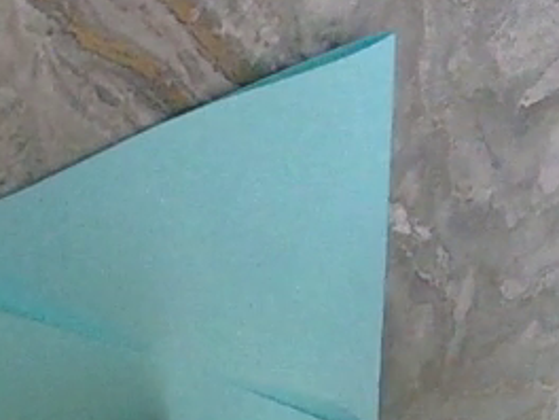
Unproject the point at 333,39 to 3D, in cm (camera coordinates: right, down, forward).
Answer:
(0.6, -1.9, 9.5)

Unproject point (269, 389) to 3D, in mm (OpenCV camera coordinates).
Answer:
(-2, 23, 108)

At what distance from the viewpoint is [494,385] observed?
6.69 inches

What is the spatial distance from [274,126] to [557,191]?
0.290 ft

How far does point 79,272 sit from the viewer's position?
7.7 centimetres

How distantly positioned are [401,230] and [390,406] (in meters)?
0.03

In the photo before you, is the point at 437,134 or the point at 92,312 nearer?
the point at 92,312

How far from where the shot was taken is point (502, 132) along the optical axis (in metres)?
0.14

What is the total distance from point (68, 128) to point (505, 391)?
0.13 metres

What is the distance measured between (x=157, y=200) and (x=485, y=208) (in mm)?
75

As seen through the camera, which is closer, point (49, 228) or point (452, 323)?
point (49, 228)

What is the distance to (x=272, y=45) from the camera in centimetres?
8.7

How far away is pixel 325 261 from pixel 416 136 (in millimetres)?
22

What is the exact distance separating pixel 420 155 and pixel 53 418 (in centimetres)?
6.4

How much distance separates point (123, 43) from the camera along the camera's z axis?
0.236 ft

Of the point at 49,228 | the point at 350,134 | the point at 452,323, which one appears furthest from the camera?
the point at 452,323

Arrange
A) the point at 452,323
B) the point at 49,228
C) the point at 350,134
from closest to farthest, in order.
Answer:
the point at 49,228, the point at 350,134, the point at 452,323

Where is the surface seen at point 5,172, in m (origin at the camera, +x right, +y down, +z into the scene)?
(-0.023, -0.003, 0.066)

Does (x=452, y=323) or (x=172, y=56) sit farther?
(x=452, y=323)

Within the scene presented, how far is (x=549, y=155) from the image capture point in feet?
0.51

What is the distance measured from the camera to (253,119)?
88 mm

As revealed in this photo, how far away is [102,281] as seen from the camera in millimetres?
79

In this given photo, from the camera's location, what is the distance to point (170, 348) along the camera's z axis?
90 mm
